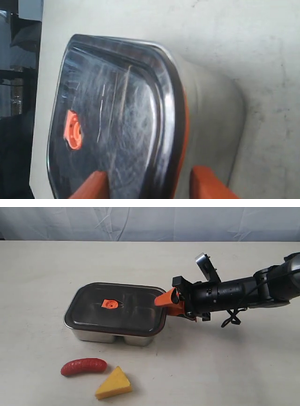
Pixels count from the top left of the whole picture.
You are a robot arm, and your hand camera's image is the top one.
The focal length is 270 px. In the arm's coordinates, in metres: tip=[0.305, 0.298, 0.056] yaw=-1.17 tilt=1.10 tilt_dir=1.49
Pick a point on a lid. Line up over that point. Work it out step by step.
Lid: pixel (116, 118)
Spot straight below the gripper: (151, 192)
Error right in the picture ≈ -0.038 m
Error up in the picture ≈ 0.034 m
Picture right, in the arm's axes = (cos(yaw), sin(yaw)) = (cos(-1.17), sin(-1.17)) = (0.390, -0.921)
Picture up, in the arm's axes = (-sin(yaw), cos(yaw)) = (0.921, 0.390)
Move = error right × picture right + error up × picture up = -0.038 × (0.390, -0.921) + 0.034 × (0.921, 0.390) = (0.016, 0.048) m
Target = tip + move = (0.305, 0.298) + (0.016, 0.048) = (0.321, 0.346) m
Length of the move = √(0.016² + 0.048²) = 0.051 m
Lined up already (within 0.02 m)? 0.051 ≥ 0.02, so no
